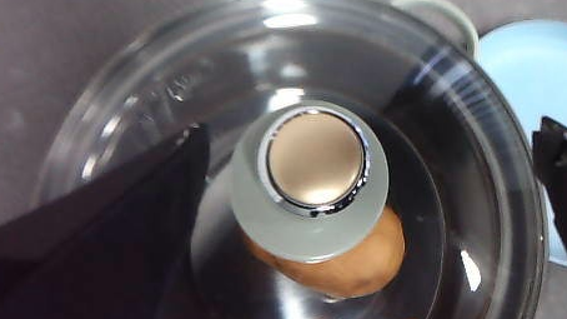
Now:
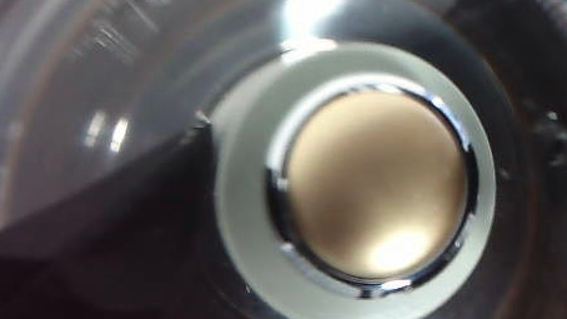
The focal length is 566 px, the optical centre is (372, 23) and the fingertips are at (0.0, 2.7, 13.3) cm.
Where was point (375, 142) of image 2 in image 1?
[314, 138]
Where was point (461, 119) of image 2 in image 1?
[366, 132]
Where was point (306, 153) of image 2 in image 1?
[279, 144]
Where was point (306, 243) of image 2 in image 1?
[280, 188]
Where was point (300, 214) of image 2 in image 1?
[276, 173]
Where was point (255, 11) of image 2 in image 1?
[246, 108]
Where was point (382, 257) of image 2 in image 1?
[318, 195]
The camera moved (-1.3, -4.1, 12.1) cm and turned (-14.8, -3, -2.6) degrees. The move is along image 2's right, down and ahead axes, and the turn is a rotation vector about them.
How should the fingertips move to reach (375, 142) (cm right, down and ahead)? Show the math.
In image 1: (314, 138)
Lens distortion: small
With the camera's turn undone = (314, 138) rotated by (14.8, 3, 2.6) degrees = (343, -12)
Disparity in y = -12 - 142 = -154 px
Pixels from centre = -12 - 23 = -35 px
Depth = (focal length × move down - pixels from centre × move ahead) / disparity = (566 × (-4.1) - (-35) × 12.1) / (-154) = (-2320.6 - (-423.5)) / (-154) = -1897.1 / (-154) = 12.3 cm
Right of the camera = (x - centre x) × depth / focal length = (375 - 372) × 12.3 / 566 = 0.1 cm
Down from the camera = (y - centre y) × depth / focal length = (142 - 23) × 12.3 / 566 = 2.6 cm
Offset = (right, down, depth) - fingertips = (0.1, 2.6, 12.3) - (0.0, 2.7, 13.3) = (0.1, -0.1, -1.0) cm
If I closed now, would that point be between the fingertips? yes
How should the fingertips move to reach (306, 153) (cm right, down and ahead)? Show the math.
In image 1: (279, 144)
Lens distortion: small
With the camera's turn undone = (279, 144) rotated by (14.8, 3, 2.6) degrees = (309, -8)
Disparity in y = -8 - 153 = -161 px
Pixels from centre = -8 - 23 = -31 px
Depth = (focal length × move down - pixels from centre × move ahead) / disparity = (566 × (-4.1) - (-31) × 12.1) / (-161) = (-2320.6 - (-375.1)) / (-161) = -1945.5 / (-161) = 12.1 cm
Right of the camera = (x - centre x) × depth / focal length = (306 - 372) × 12.1 / 566 = -1.4 cm
Down from the camera = (y - centre y) × depth / focal length = (153 - 23) × 12.1 / 566 = 2.8 cm
Offset = (right, down, depth) - fingertips = (-1.4, 2.8, 12.1) - (0.0, 2.7, 13.3) = (-1.4, 0.1, -1.2) cm
If I closed now, would that point be between the fingertips? yes
